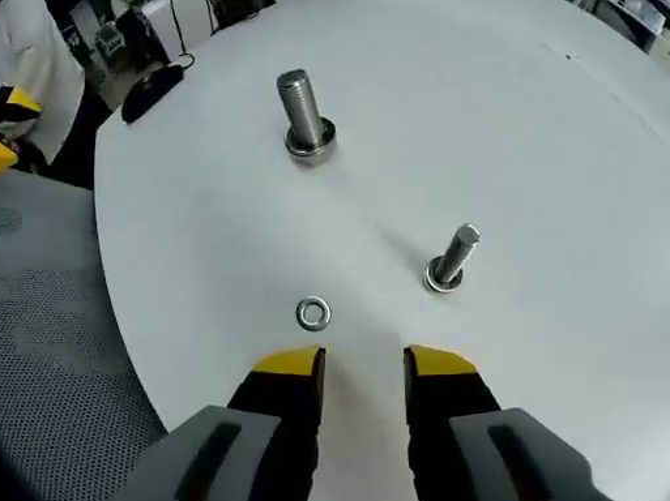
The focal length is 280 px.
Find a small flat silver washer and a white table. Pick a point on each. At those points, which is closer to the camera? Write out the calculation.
Small flat silver washer: at (312, 312), depth ~ 14.5 cm
White table: at (545, 150), depth ~ 17.6 cm
Comparison: 14.5 < 17.6
Closer to the camera: small flat silver washer
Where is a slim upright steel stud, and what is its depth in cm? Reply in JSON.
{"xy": [453, 257], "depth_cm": 10.5}
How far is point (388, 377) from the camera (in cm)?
12.6
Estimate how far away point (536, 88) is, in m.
0.212
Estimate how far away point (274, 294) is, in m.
0.151
